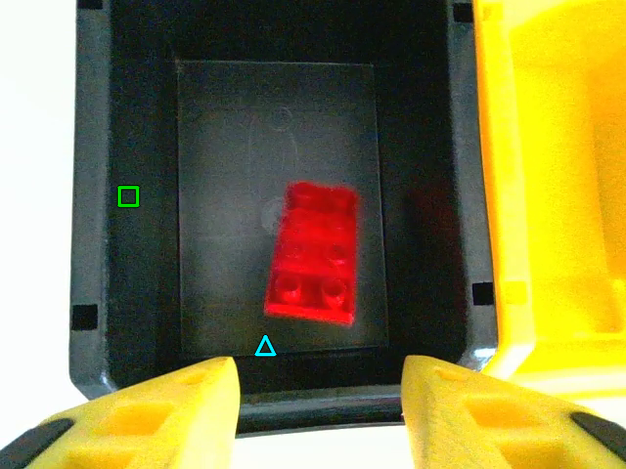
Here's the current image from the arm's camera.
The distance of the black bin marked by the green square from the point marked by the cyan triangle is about 0.094 metres.
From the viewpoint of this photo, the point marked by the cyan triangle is 0.179 metres away.
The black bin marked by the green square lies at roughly 0.120 metres from the camera.
